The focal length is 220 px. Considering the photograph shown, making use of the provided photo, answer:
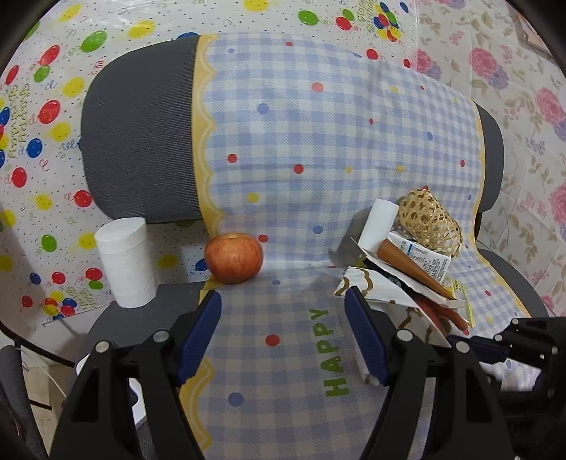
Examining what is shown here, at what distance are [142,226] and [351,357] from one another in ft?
0.927

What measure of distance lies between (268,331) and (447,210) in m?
0.413

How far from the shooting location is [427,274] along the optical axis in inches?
9.03

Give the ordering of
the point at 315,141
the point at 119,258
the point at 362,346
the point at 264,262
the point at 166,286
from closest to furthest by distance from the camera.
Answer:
1. the point at 362,346
2. the point at 119,258
3. the point at 315,141
4. the point at 166,286
5. the point at 264,262

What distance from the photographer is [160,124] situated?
21.3 centimetres

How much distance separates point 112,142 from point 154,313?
0.235 meters

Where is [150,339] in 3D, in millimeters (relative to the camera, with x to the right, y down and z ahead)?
(-52, 40, 68)

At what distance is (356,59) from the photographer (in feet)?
0.720

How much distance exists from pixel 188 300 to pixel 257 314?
0.096 metres

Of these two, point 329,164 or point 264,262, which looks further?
point 264,262

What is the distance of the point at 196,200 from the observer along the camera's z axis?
0.868 ft

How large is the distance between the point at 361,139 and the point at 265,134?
13.3 cm

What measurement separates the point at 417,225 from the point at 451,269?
0.493 ft

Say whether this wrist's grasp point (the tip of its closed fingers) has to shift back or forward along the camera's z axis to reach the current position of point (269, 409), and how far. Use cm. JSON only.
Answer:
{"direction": "forward", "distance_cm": 2.2}

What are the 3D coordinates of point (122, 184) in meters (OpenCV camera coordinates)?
(-0.213, -0.073, 0.228)

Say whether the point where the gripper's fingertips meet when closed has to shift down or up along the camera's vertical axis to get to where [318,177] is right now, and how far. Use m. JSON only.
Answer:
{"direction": "up", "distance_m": 0.116}

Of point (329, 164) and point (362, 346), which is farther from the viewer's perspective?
point (329, 164)

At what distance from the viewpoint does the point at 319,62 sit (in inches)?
8.59

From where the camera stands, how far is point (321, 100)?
0.235 meters

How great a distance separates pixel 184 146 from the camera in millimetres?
230

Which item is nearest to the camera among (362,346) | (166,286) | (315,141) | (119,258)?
(362,346)

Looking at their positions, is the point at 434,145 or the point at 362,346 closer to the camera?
the point at 362,346

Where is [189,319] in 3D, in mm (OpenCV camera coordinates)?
(-41, 36, 85)

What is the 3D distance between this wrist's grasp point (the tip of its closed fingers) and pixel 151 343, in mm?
82

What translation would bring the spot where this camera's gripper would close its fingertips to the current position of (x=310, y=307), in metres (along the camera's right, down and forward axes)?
(0.035, 0.049, 0.125)

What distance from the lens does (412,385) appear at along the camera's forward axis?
0.155 ft

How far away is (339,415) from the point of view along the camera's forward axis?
143mm
